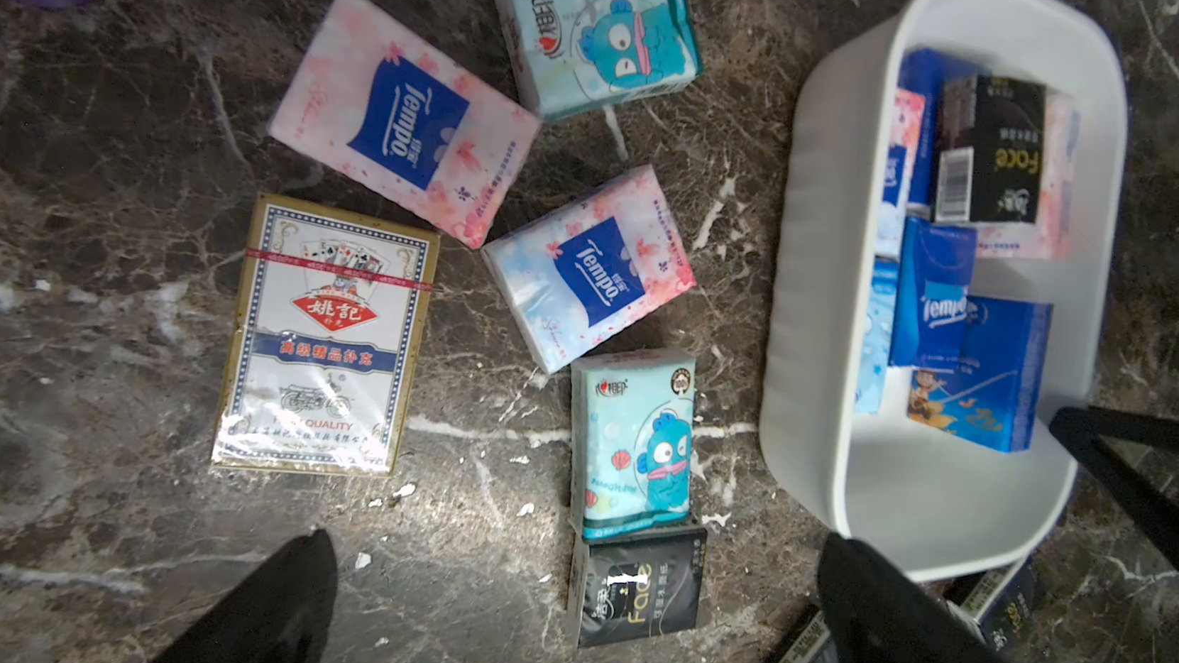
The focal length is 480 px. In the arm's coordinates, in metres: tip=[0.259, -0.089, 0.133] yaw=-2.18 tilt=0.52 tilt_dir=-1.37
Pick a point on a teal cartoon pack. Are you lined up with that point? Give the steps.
Teal cartoon pack: pixel (593, 8)
Spot straight below the gripper: (484, 389)
Error right in the picture ≈ 0.038 m
Error up in the picture ≈ 0.139 m
Picture right, in the arm's axes = (cos(yaw), sin(yaw)) = (cos(-2.18), sin(-2.18)) = (-0.572, -0.820)
Picture up, in the arm's axes = (-sin(yaw), cos(yaw)) = (0.820, -0.572)
Move = error right × picture right + error up × picture up = 0.038 × (-0.572, -0.820) + 0.139 × (0.820, -0.572) = (0.092, -0.111) m
New position = tip + move = (0.259, -0.089) + (0.092, -0.111) = (0.351, -0.200) m
Length of the move = √(0.092² + (-0.111)²) = 0.144 m
Lined up (within 0.02 m)? 0.144 ≥ 0.02, so no
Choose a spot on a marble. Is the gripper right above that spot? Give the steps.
Marble: pixel (100, 159)
Spot straight below the gripper: (484, 389)
Error right in the picture ≈ -0.121 m
Error up in the picture ≈ 0.085 m
Picture right, in the arm's axes = (cos(yaw), sin(yaw)) = (cos(-2.18), sin(-2.18)) = (-0.572, -0.820)
Picture up, in the arm's axes = (-sin(yaw), cos(yaw)) = (0.820, -0.572)
Move = error right × picture right + error up × picture up = -0.121 × (-0.572, -0.820) + 0.085 × (0.820, -0.572) = (0.139, 0.051) m
New position = tip + move = (0.259, -0.089) + (0.139, 0.051) = (0.398, -0.038) m
Length of the move = √(0.139² + 0.051²) = 0.148 m
Lined up (within 0.02 m)? 0.148 ≥ 0.02, so no
